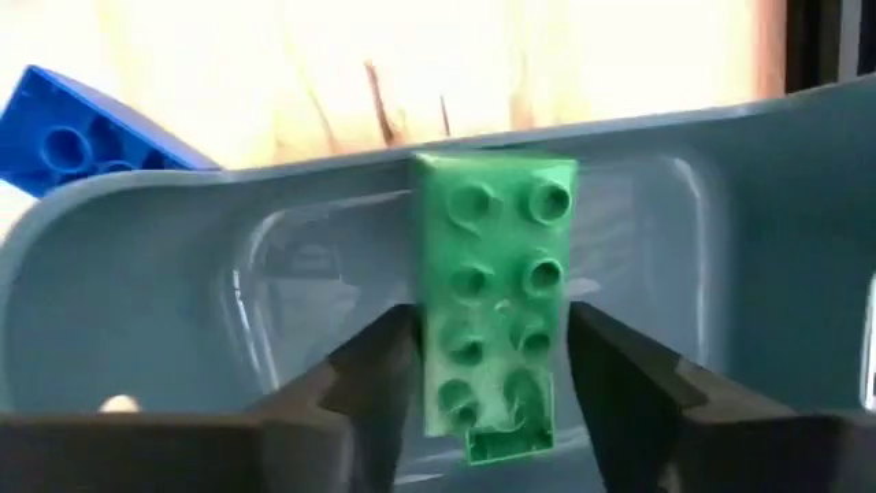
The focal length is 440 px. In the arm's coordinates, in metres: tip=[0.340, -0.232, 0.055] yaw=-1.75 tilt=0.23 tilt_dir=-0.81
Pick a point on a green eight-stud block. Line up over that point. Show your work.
Green eight-stud block: at (496, 297)
Spot straight below the gripper: (486, 323)
Error right in the image ≈ -0.001 m
Error up in the image ≈ 0.010 m
Image right, in the arm's axes = (cos(yaw), sin(yaw)) = (cos(-1.75), sin(-1.75)) = (-0.178, -0.984)
Image up, in the arm's axes = (-sin(yaw), cos(yaw)) = (0.984, -0.178)
Move = error right × image right + error up × image up = -0.001 × (-0.178, -0.984) + 0.010 × (0.984, -0.178) = (0.010, -0.001) m
Target = tip + move = (0.340, -0.232) + (0.010, -0.001) = (0.350, -0.233) m
Distance to move = √(0.010² + (-0.001)²) = 0.010 m
Lined up already (within 0.02 m)? 0.010 < 0.02, so yes
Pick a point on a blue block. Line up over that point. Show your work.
Blue block: at (82, 134)
Spot straight below the gripper: (486, 323)
Error right in the image ≈ -0.105 m
Error up in the image ≈ 0.047 m
Image right, in the arm's axes = (cos(yaw), sin(yaw)) = (cos(-1.75), sin(-1.75)) = (-0.178, -0.984)
Image up, in the arm's axes = (-sin(yaw), cos(yaw)) = (0.984, -0.178)
Move = error right × image right + error up × image up = -0.105 × (-0.178, -0.984) + 0.047 × (0.984, -0.178) = (0.065, 0.095) m
Target = tip + move = (0.340, -0.232) + (0.065, 0.095) = (0.405, -0.137) m
Distance to move = √(0.065² + 0.095²) = 0.115 m
Lined up already (within 0.02 m)? 0.115 ≥ 0.02, so no
